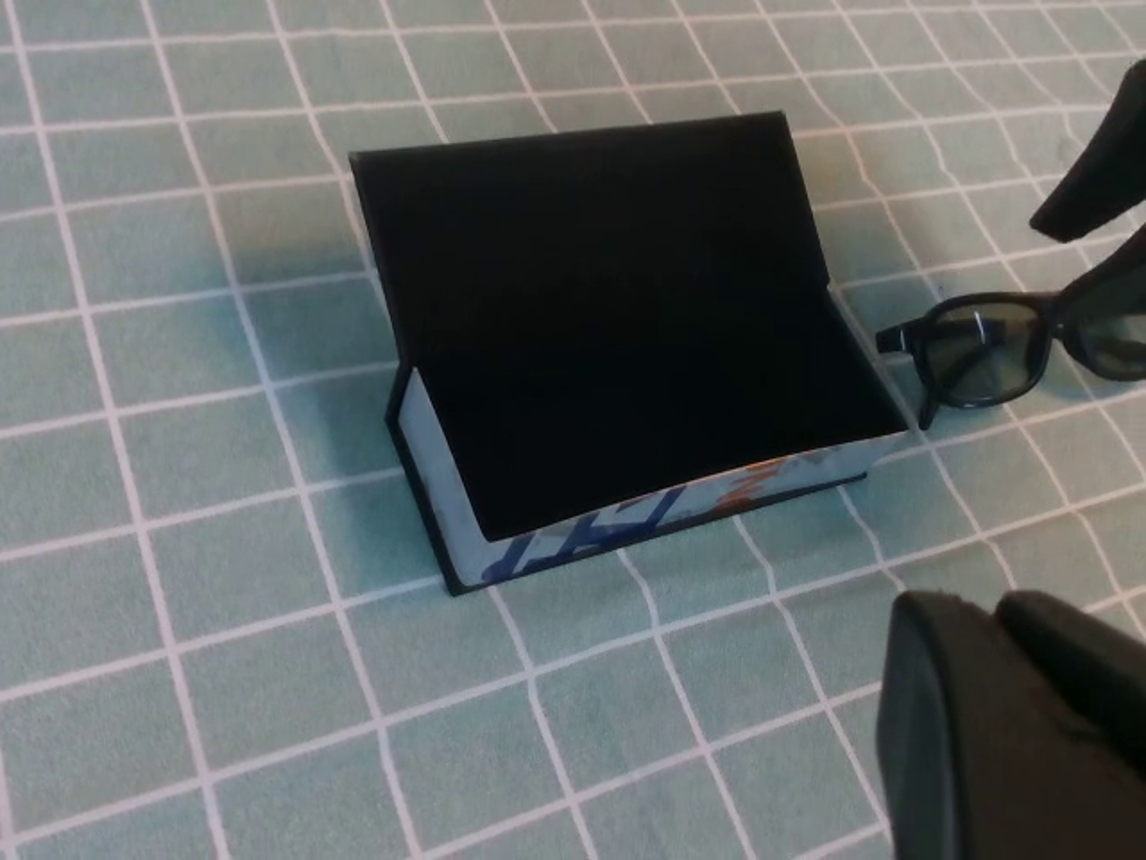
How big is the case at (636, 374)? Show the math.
Real size ≈ 13.8 cm
Edge pixels: (567, 133), (681, 528)
Size in the image = √((681 - 567)² + (528 - 133)²) = 411 px
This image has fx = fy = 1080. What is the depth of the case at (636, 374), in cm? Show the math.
Distance from the camera = focal length × real size / size in the image = 1080 × 13.8 / 411 = 36.3 cm
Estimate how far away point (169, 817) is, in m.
0.288
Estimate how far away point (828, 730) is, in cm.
35.1
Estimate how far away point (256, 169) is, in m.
0.402
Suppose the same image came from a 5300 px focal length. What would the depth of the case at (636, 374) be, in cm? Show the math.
Distance from the camera = focal length × real size / size in the image = 5300 × 13.8 / 411 = 178.0 cm
